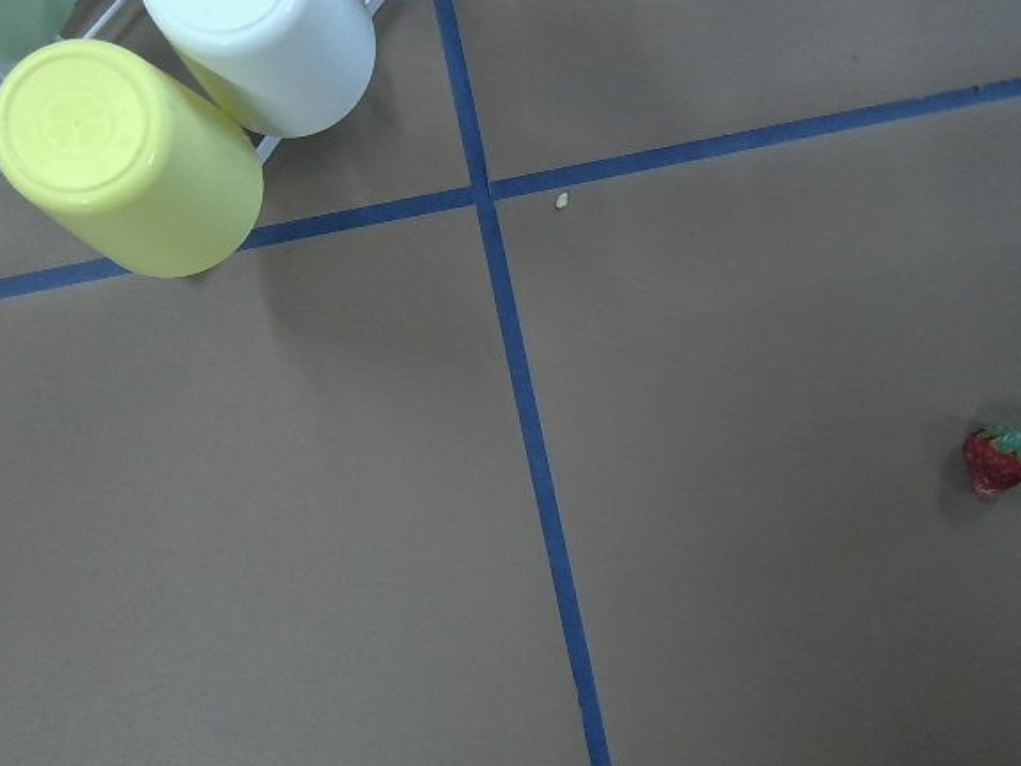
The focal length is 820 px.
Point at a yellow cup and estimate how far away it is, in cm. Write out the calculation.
Location: (123, 155)
Edges: (7, 77), (244, 239)
Apparent span = sqrt((244 - 7)^2 + (239 - 77)^2) = 287 px
True span: about 9.7 cm
Distance from the camera = focal length * true span / apparent span = 820 * 9.7 / 287 = 27.7 cm
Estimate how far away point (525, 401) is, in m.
0.42
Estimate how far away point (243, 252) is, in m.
0.42
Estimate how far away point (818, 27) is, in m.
0.43
